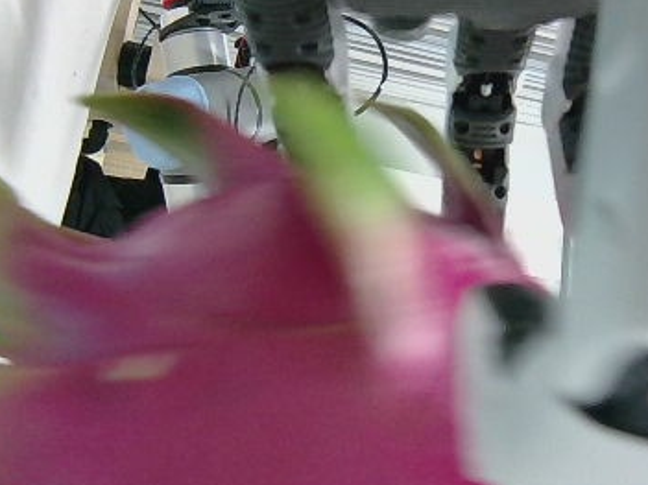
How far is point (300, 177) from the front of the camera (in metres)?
0.114

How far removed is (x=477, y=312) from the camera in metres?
0.094

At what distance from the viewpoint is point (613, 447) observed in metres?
0.079

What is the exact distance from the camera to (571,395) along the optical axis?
79mm

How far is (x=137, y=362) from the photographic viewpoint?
0.116 m

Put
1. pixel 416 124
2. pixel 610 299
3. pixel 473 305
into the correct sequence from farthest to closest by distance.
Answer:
pixel 416 124, pixel 473 305, pixel 610 299

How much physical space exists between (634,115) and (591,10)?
0.036 metres

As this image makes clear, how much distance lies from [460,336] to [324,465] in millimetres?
25

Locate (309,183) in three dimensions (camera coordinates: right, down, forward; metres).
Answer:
(-0.002, -0.008, 0.113)

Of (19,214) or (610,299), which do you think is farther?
(19,214)

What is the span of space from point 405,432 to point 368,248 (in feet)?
0.077

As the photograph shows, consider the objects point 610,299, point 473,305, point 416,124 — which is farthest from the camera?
point 416,124

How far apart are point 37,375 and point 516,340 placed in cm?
6.8

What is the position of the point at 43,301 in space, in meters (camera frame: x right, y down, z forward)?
(-0.039, 0.008, 0.123)

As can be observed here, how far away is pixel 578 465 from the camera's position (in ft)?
0.271

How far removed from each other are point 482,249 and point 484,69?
64 millimetres

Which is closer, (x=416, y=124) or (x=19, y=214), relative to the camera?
(x=19, y=214)

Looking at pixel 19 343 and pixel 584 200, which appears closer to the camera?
pixel 584 200

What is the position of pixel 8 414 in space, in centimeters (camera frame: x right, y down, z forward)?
(-4.3, 2.4, 12.3)

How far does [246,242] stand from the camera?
4.52 inches

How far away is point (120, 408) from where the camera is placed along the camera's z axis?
114 millimetres

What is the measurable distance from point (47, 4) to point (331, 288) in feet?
3.558

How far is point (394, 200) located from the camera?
111 millimetres
